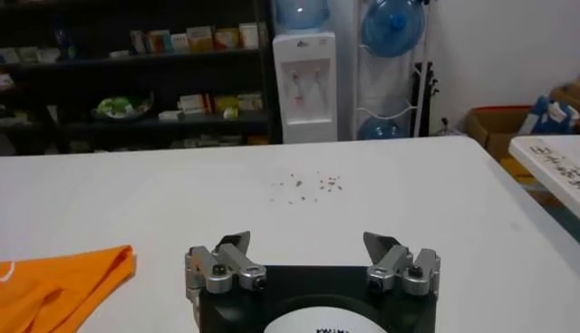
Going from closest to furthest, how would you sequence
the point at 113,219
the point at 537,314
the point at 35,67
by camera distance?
the point at 537,314 < the point at 113,219 < the point at 35,67

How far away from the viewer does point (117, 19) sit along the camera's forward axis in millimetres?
1766

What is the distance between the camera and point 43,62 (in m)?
1.743

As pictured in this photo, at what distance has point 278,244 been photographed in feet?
1.292

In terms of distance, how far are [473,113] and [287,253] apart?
1824 mm

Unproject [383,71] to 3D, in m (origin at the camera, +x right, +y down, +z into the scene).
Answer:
(0.533, -0.578, 1.765)

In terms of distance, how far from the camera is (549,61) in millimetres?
1644

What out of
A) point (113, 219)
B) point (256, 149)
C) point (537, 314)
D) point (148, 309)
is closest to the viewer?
point (537, 314)

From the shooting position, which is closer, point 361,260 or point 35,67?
point 361,260

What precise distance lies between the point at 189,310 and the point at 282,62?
4.275 feet

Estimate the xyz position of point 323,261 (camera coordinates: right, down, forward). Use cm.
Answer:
(3.7, 11.1, 36.4)

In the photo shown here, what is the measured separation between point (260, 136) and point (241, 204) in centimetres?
154.7

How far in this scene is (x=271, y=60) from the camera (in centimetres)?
172.3

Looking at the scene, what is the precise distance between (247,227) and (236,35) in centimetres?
149.9

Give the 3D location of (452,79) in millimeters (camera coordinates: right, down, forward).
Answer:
(932, -531, 1744)

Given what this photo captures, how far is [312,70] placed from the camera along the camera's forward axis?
1.456m

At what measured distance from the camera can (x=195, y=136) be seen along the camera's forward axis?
6.716 feet

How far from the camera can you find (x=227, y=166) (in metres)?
0.585

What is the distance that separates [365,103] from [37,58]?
2048 millimetres

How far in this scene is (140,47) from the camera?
178.1cm

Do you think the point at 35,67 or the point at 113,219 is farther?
the point at 35,67

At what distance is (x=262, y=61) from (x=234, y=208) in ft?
3.948

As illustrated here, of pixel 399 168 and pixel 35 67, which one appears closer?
pixel 399 168
